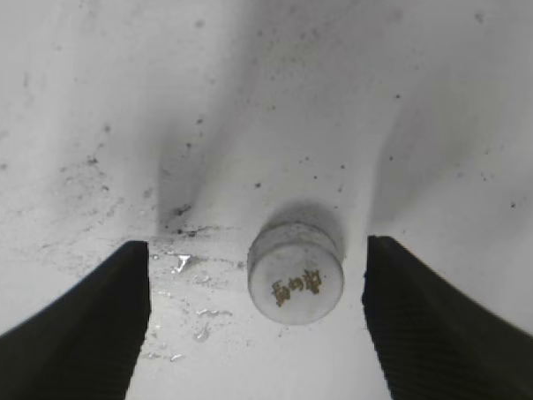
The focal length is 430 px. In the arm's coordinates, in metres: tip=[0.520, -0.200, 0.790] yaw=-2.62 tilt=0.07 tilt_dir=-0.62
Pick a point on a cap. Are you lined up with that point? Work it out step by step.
Cap: at (296, 274)
Going straight down, the gripper lands at: (260, 265)
Gap right in the image ≈ 0.010 m
Gap up in the image ≈ -0.002 m
Image right, in the arm's axes = (cos(yaw), sin(yaw)) = (cos(-2.62), sin(-2.62)) = (-0.867, -0.498)
Image up, in the arm's axes = (-sin(yaw), cos(yaw)) = (0.498, -0.867)
Move = gap right * image right + gap up * image up = 0.010 * (-0.867, -0.498) + (-0.002) * (0.498, -0.867) = (-0.010, -0.003) m
New position = tip + move = (0.520, -0.200) + (-0.010, -0.003) = (0.510, -0.203) m
Distance to move = sqrt((-0.010)^2 + (-0.003)^2) = 0.010 m
Lined up (within 0.02 m)? 0.010 < 0.02, so yes
